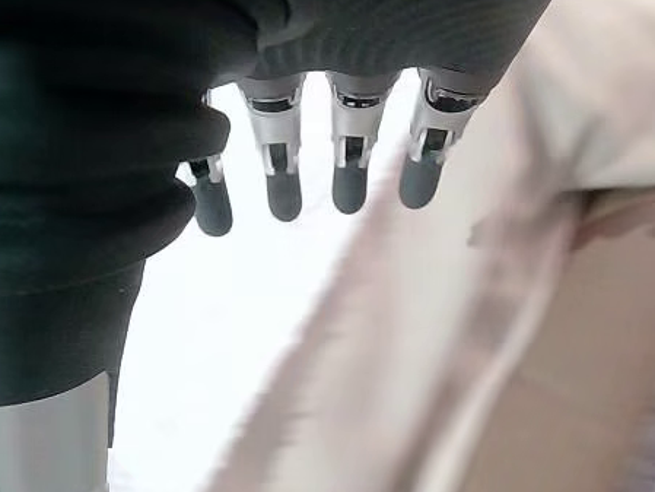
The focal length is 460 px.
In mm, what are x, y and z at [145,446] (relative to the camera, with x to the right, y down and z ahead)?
(-82, 89, 194)

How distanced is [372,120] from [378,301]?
13.4 cm

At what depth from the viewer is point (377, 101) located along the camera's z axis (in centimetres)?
13.5

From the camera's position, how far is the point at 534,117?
32.7 centimetres

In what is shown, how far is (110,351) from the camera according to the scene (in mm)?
60

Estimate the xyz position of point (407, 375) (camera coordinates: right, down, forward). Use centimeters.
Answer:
(4.8, 7.9, 27.4)

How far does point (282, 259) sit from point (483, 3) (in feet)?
0.530

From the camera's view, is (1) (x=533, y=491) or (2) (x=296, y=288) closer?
(2) (x=296, y=288)

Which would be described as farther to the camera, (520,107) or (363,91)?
(520,107)

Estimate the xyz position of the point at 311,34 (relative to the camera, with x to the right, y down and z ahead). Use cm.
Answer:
(-0.3, -3.8, 8.9)

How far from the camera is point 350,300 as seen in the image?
0.246 metres

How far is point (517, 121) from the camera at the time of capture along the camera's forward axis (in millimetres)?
316

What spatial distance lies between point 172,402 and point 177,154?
17.2cm

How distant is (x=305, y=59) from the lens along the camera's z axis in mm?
100

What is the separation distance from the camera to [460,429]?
30.9cm

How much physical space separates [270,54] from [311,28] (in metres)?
0.017

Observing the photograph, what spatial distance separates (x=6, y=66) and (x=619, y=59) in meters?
0.434

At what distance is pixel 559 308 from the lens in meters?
0.352

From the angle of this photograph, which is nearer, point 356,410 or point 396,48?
point 396,48

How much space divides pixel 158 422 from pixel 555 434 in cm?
26.1

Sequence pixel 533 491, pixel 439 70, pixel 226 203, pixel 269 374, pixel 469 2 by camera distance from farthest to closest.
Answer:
pixel 533 491, pixel 269 374, pixel 226 203, pixel 439 70, pixel 469 2

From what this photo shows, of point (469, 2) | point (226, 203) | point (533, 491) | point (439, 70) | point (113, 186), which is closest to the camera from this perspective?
point (113, 186)

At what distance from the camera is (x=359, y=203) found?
0.172 metres
